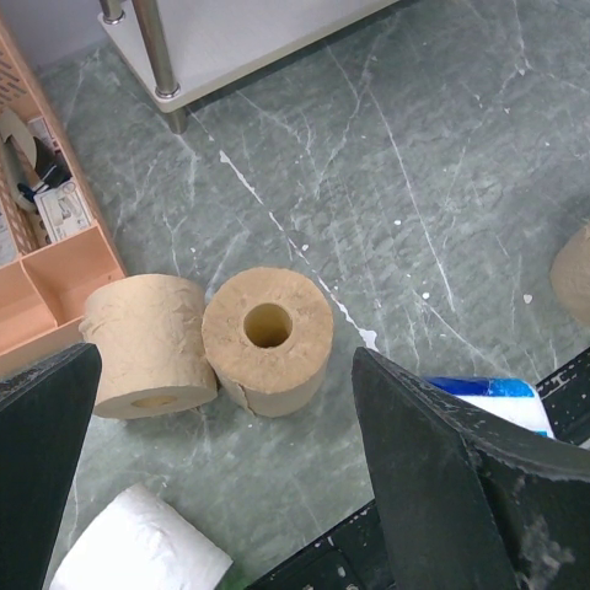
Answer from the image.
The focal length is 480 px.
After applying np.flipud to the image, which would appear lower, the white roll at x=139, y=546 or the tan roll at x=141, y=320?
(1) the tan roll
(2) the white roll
1
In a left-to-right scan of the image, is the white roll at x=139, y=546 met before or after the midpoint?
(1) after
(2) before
2
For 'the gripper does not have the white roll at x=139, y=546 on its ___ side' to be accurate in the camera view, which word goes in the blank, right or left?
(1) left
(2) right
2
